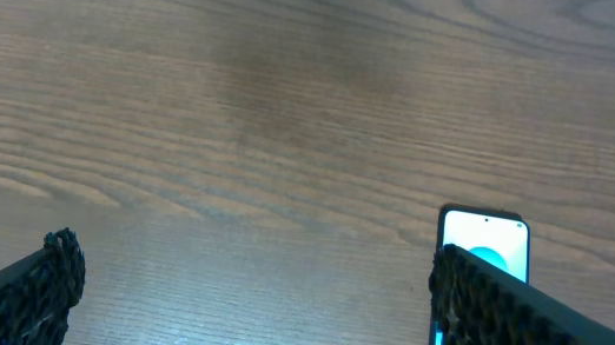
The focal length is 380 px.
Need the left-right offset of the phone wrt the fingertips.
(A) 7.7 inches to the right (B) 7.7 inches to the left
A
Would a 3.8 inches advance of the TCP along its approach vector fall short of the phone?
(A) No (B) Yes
B
